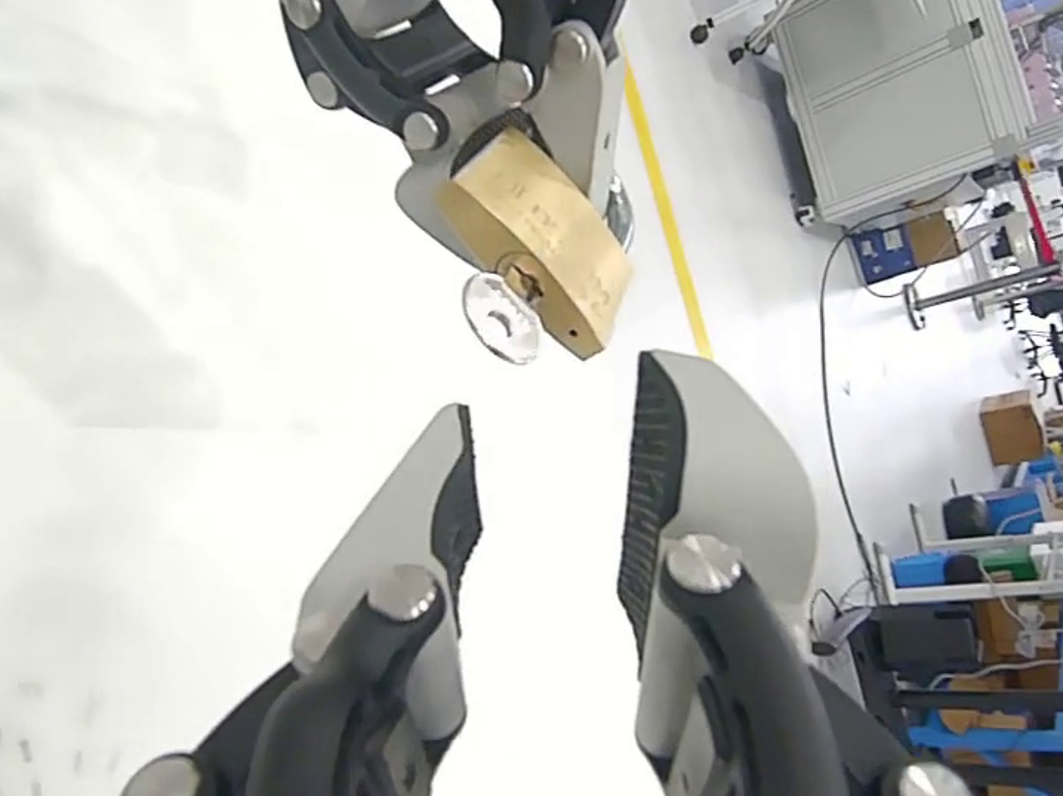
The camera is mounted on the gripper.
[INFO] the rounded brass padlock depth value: 14.3 cm.
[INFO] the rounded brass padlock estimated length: 4.4 cm.
